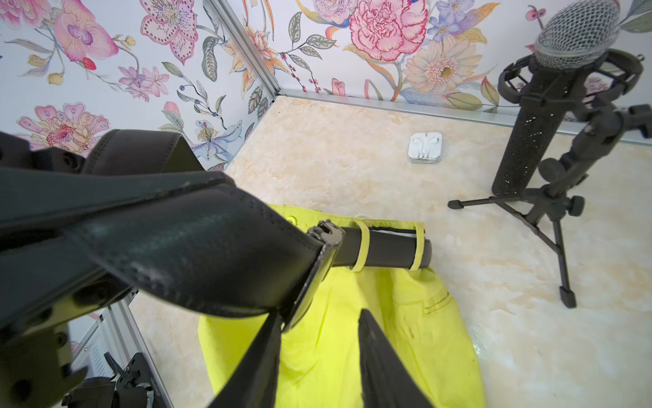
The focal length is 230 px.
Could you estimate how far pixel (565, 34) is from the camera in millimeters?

Around 195 mm.

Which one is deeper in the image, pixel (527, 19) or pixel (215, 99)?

That's pixel (215, 99).

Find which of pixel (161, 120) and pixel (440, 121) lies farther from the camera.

That's pixel (161, 120).

